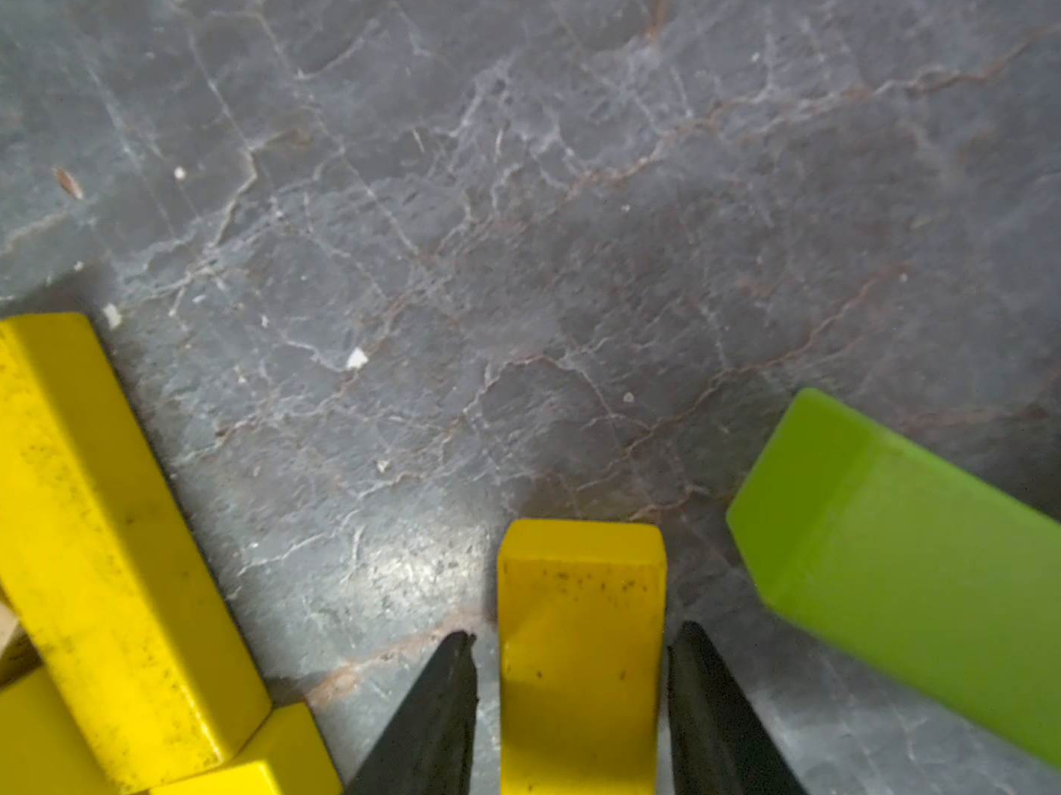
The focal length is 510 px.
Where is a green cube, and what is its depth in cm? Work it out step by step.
Pixel: (897, 556)
Opposite edges: (936, 698), (1038, 514)
Span in the image = sqrt((1038 - 936)^2 + (698 - 514)^2) = 210 px
Real span ≈ 2.7 cm
Distance = focal length * real span / span in the image = 510 * 2.7 / 210 = 6.6 cm
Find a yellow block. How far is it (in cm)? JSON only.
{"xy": [21, 415], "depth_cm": 9.4}
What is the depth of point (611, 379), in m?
0.097
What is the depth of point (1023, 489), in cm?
9.3
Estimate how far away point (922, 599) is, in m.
0.068
